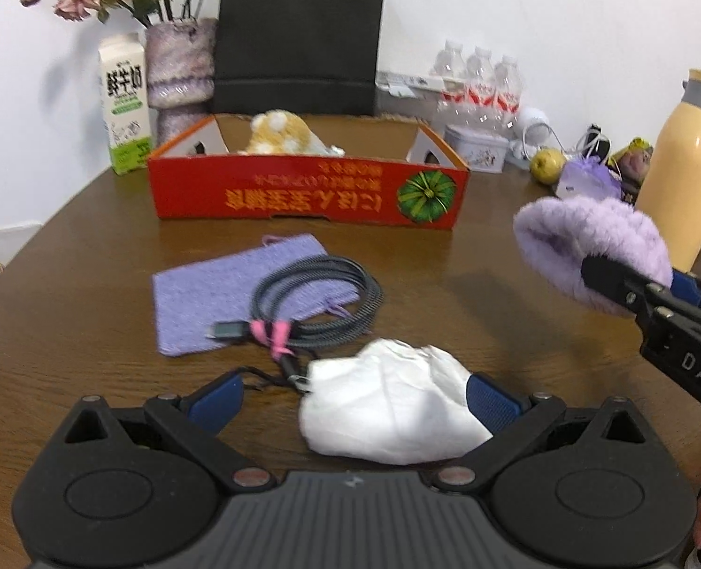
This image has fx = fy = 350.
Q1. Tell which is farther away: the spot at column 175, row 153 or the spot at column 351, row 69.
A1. the spot at column 351, row 69

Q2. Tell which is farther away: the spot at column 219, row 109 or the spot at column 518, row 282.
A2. the spot at column 219, row 109

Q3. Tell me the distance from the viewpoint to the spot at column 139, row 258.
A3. approx. 28.2 cm

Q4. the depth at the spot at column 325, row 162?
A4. approx. 30.8 cm

